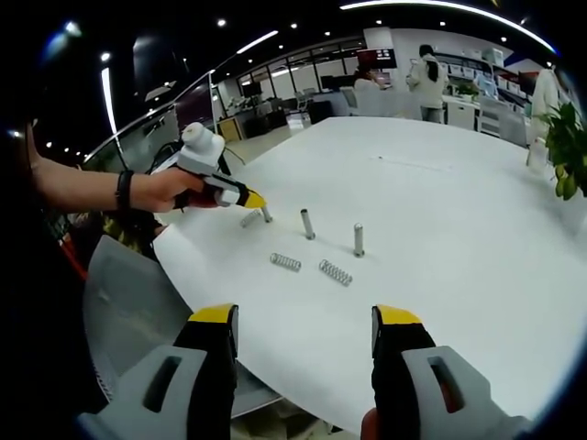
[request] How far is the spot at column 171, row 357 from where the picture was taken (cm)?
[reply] 4.9
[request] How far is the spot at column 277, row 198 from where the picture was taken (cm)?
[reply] 47.0
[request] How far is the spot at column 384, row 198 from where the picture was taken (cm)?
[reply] 37.5
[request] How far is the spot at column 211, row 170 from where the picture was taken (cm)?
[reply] 27.4
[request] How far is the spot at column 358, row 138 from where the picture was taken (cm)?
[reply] 68.9
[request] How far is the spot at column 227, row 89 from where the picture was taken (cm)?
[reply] 480.1
